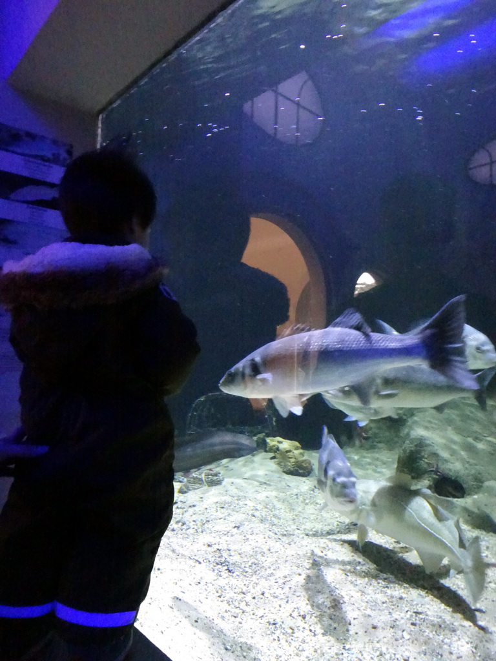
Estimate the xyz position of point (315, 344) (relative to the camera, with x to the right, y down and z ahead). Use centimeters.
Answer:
(36, 7, 201)

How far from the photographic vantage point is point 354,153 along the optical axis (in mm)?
8367

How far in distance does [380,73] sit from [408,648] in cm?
1020

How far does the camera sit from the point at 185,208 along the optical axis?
6.67 m

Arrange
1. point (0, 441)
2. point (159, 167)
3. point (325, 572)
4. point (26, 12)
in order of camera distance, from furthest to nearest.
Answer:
point (159, 167), point (325, 572), point (26, 12), point (0, 441)

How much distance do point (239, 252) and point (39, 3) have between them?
5.97 m

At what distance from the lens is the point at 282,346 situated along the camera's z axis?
2021mm

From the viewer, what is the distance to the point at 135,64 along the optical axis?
201 centimetres

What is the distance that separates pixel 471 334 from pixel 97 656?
318 cm

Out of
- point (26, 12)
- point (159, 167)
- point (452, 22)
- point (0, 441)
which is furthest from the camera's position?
point (452, 22)

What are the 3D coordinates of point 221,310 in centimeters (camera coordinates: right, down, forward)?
(-51, -39, 732)

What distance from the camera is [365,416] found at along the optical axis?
9.89ft

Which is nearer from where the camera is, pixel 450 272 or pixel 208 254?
pixel 450 272

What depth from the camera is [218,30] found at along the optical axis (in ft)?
8.64

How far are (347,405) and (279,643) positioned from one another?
4.98 ft

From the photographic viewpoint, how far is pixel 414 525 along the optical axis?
8.21ft

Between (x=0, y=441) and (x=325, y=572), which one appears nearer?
(x=0, y=441)

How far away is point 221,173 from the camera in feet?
25.2

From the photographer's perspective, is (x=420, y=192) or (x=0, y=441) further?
(x=420, y=192)

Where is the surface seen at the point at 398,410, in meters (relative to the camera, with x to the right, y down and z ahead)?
(2.09, 1.11, 5.24)

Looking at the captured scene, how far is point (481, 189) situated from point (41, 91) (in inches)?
259

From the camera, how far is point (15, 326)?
3.66 feet

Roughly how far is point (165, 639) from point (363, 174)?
8.32 meters
